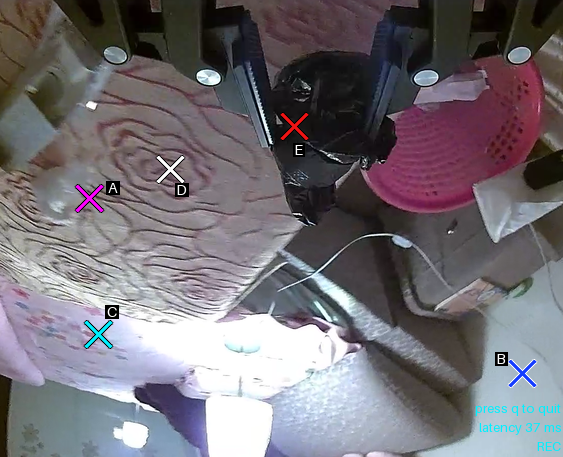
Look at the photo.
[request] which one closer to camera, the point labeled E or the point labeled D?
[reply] the point labeled E
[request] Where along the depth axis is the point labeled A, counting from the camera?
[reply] 21.2 centimetres
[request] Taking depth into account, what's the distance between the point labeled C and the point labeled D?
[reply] 86.8 centimetres
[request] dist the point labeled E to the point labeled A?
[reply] 19.0 centimetres
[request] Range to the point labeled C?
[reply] 81.1 centimetres
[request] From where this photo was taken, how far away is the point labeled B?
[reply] 74.9 centimetres
